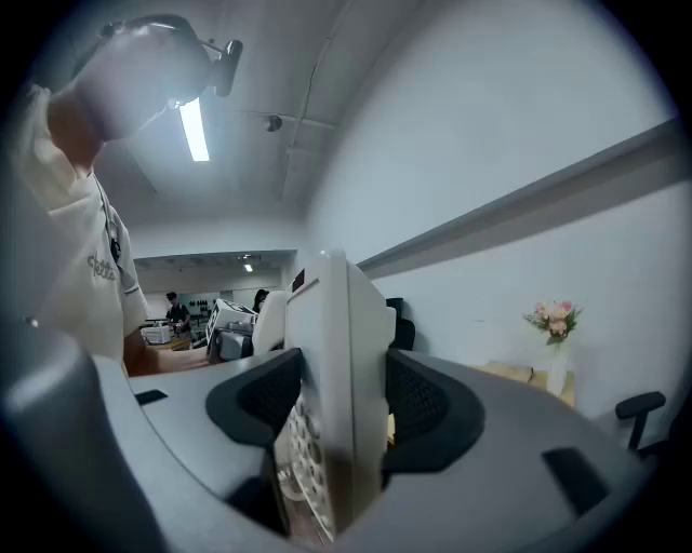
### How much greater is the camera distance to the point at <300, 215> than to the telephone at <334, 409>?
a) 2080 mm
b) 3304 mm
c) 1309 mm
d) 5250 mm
b)

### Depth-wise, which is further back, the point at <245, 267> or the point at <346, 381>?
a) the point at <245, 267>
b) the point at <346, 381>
a)

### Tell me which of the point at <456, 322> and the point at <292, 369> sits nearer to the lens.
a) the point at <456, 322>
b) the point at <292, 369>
b)

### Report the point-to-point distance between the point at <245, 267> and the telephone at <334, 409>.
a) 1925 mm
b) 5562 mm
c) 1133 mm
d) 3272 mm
b)

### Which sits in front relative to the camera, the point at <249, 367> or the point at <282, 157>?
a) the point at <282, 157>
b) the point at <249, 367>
b)

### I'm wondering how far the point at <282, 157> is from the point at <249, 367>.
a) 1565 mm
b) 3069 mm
b)

